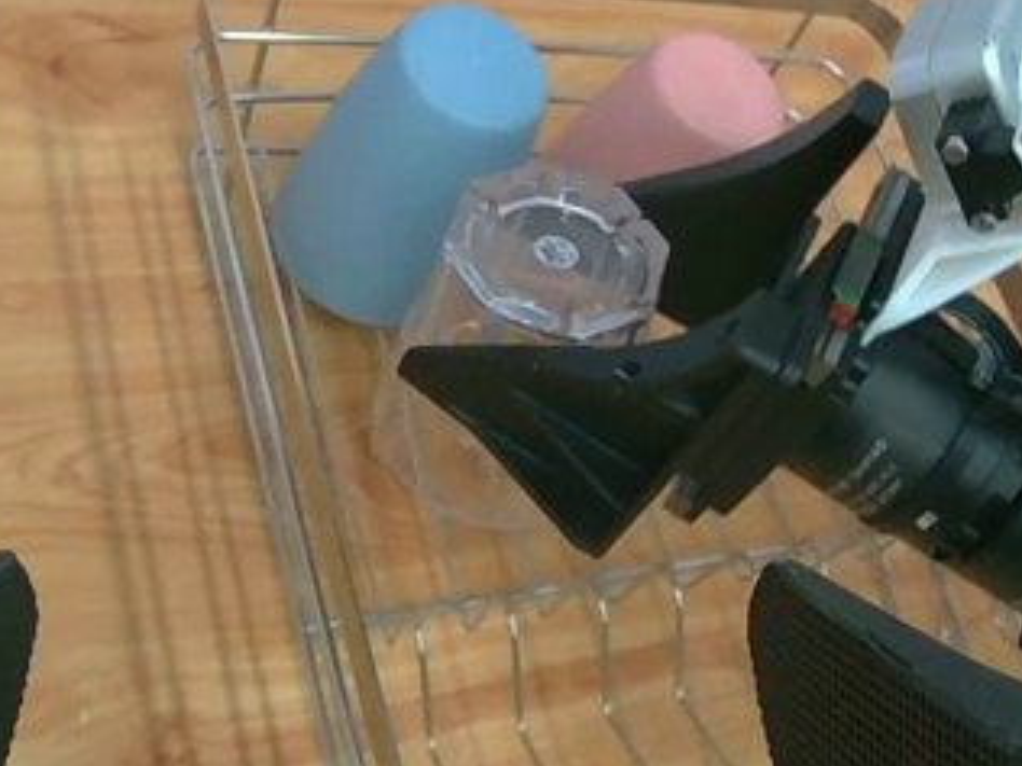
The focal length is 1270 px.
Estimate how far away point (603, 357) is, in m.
0.32
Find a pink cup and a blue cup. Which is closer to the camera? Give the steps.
Pink cup: at (696, 101), depth ≈ 43.1 cm
Blue cup: at (438, 114), depth ≈ 39.2 cm
Depths: 39.2 < 43.1
Closer to the camera: blue cup
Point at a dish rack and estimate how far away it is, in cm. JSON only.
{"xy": [532, 706], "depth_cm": 46.1}
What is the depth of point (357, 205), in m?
0.43
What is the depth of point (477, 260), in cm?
35.8
